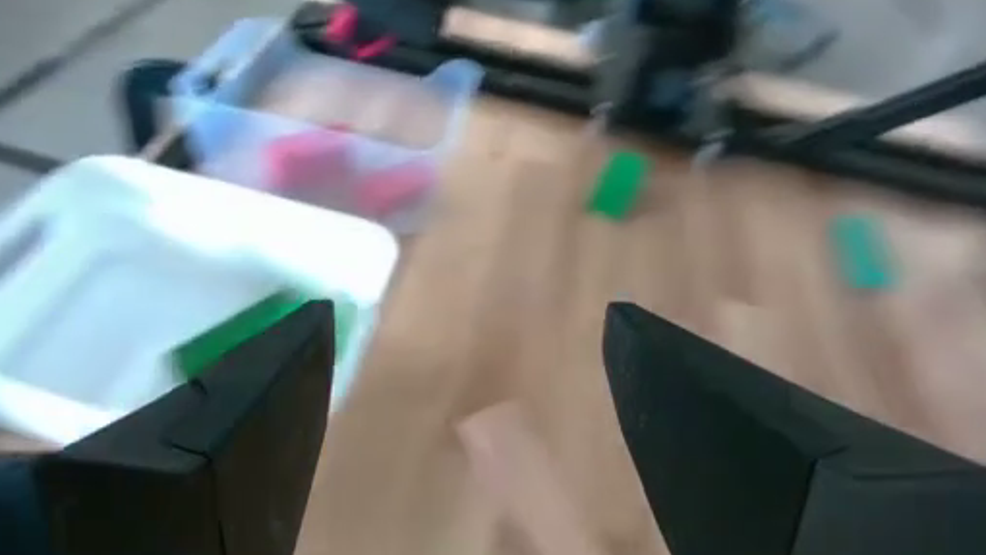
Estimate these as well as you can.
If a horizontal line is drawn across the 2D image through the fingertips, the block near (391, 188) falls above it.
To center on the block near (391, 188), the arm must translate left.
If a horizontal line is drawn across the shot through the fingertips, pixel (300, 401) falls below it.
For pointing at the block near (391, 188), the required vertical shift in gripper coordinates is down.
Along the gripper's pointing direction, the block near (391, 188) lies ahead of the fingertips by 316 mm.
